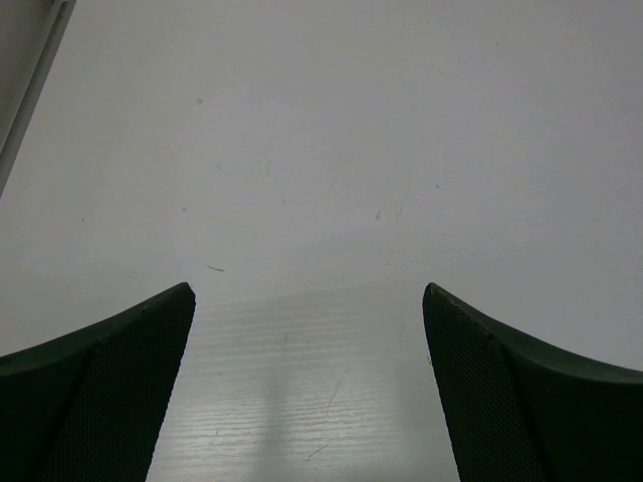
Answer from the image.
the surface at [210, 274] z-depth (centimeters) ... 26.2
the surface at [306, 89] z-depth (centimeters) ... 34.5
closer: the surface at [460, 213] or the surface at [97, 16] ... surface at [460, 213]
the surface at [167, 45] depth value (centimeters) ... 39.5
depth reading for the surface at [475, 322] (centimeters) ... 10.2
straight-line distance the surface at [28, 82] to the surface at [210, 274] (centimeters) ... 33.9
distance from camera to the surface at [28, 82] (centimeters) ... 41.2
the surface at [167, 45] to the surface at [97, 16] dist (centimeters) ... 11.1
